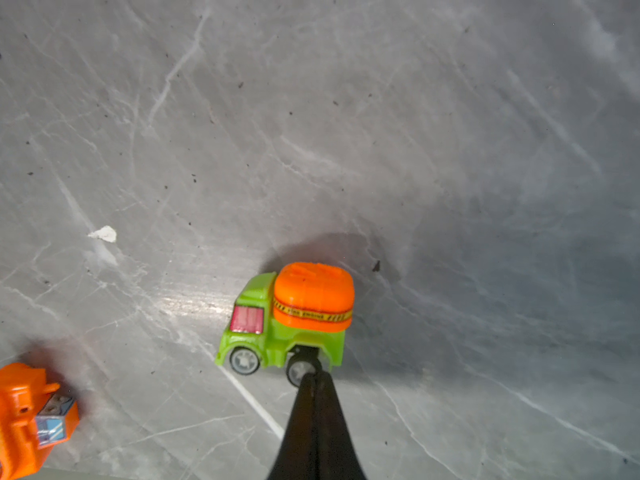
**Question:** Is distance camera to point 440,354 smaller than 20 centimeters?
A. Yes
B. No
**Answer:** A

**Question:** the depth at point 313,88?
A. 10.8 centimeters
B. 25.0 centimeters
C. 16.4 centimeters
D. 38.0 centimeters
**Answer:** A

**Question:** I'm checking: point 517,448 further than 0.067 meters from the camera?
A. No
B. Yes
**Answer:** B

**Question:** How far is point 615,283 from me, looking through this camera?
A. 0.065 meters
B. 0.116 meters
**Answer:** B

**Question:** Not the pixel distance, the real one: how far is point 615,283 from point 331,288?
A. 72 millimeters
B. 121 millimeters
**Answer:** B

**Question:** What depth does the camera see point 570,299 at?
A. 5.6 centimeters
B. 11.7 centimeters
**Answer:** B

